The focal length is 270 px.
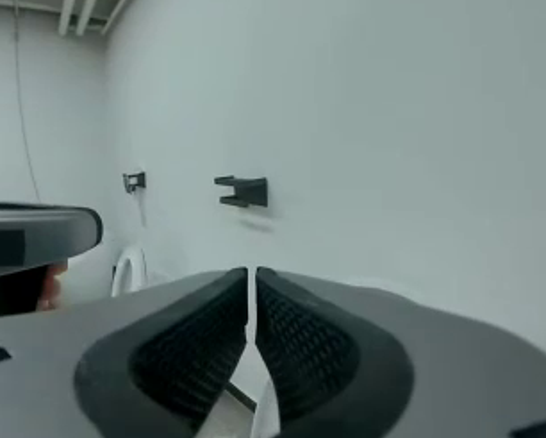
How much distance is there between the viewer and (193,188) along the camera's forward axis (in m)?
1.17

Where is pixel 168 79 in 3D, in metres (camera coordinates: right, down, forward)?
(-0.538, -0.687, 1.178)

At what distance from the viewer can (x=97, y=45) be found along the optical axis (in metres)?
1.91

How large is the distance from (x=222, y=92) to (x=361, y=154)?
59.2 centimetres

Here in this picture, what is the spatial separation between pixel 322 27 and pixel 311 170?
1.279ft

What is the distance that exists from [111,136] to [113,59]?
0.69 m

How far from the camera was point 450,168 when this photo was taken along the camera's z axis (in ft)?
1.61

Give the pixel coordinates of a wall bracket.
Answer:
(239, 192)

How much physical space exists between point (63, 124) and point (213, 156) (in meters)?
1.92

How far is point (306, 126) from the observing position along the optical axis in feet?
2.29

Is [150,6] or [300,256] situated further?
[150,6]

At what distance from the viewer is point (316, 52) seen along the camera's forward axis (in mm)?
613

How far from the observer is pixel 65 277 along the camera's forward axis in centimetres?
167.8

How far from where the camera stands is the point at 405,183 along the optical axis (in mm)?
562

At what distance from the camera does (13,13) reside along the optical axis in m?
1.30

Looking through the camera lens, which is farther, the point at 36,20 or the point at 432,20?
the point at 36,20

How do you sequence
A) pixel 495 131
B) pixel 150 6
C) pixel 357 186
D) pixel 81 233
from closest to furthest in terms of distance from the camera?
pixel 81 233
pixel 495 131
pixel 357 186
pixel 150 6

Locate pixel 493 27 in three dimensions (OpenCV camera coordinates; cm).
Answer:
(43.3, -32.2, 34.6)
